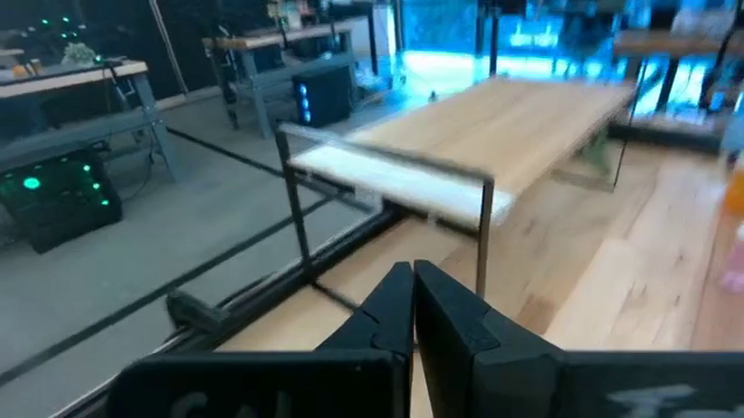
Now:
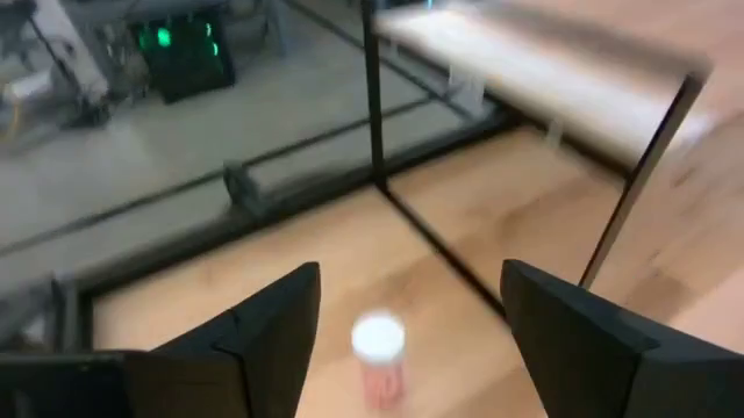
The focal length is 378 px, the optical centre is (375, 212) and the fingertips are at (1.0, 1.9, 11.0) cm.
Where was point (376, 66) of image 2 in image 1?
[297, 191]
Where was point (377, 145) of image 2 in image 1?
[305, 249]
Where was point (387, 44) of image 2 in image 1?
[303, 174]
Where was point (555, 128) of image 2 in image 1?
[431, 216]
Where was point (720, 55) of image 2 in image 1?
[506, 160]
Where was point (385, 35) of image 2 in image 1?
[301, 169]
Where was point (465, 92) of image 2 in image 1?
[367, 199]
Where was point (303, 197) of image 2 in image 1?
[250, 304]
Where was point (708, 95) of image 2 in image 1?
[507, 181]
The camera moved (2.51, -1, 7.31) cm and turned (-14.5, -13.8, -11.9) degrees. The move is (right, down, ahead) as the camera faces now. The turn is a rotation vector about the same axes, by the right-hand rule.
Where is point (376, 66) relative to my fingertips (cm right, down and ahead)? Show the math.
In image 1: (297, 191)
Lens distortion: small
With the camera's turn undone = (297, 191) rotated by (14.5, 13.8, 11.9) degrees = (404, 86)
Disparity in x = 404 - 376 = 28 px
Pixels from centre = 404 - 375 = 29 px
Depth = (focal length * move right - pixels from centre * move ahead) / disparity = (378 * 2.51 - 29 * 7.31) / 28 = (948.78 - 211.99) / 28 = 736.79 / 28 = 26.3 cm
Right of the camera = (x - centre x) * depth / focal length = (376 - 375) * 26.3 / 378 = 0.1 cm
Down from the camera = (y - centre y) * depth / focal length = (66 - 212) * 26.3 / 378 = -10.2 cm
Offset = (right, down, depth) - fingertips = (0.1, -10.2, 26.3) - (1.0, 1.9, 11.0) = (-0.9, -12.1, 15.3) cm
If I closed now, would that point be between the fingertips? no
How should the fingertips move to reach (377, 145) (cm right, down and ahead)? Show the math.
In image 1: (305, 249)
Lens distortion: small
With the camera's turn undone = (305, 249) rotated by (14.5, 13.8, 11.9) degrees = (400, 147)
Disparity in x = 400 - 377 = 23 px
Pixels from centre = 400 - 375 = 25 px
Depth = (focal length * move right - pixels from centre * move ahead) / disparity = (378 * 2.51 - 25 * 7.31) / 23 = (948.78 - 182.75) / 23 = 766.03 / 23 = 33.3 cm
Right of the camera = (x - centre x) * depth / focal length = (377 - 375) * 33.3 / 378 = 0.2 cm
Down from the camera = (y - centre y) * depth / focal length = (145 - 212) * 33.3 / 378 = -5.9 cm
Offset = (right, down, depth) - fingertips = (0.2, -5.9, 33.3) - (1.0, 1.9, 11.0) = (-0.8, -7.8, 22.3) cm
If I closed now, would that point be between the fingertips? no
